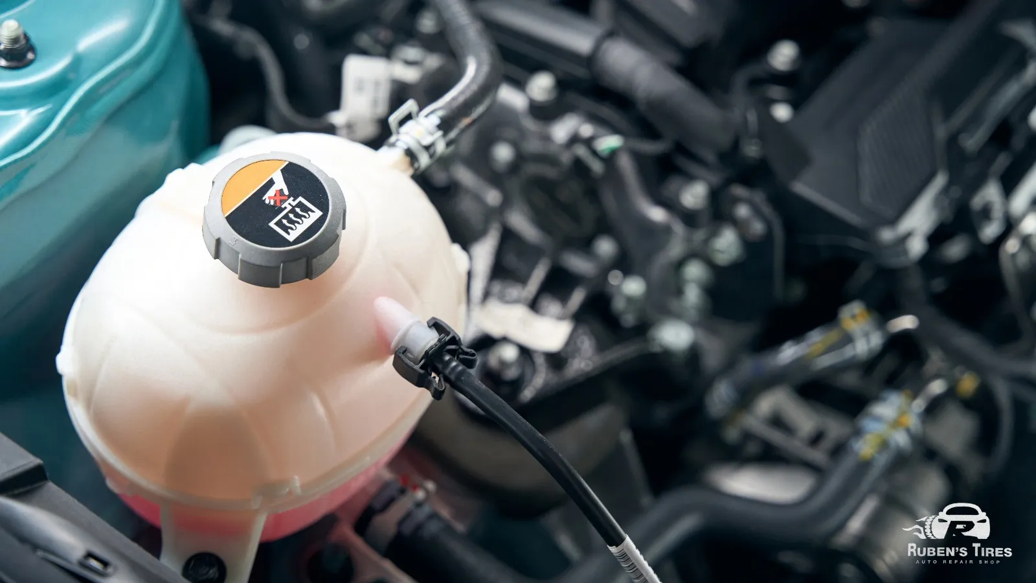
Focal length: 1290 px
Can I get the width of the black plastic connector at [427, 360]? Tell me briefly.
About 3.0 cm.
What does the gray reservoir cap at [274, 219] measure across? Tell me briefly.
About 5.9 cm.
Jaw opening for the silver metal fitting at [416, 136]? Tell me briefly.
Somewhere near 3.2 cm.
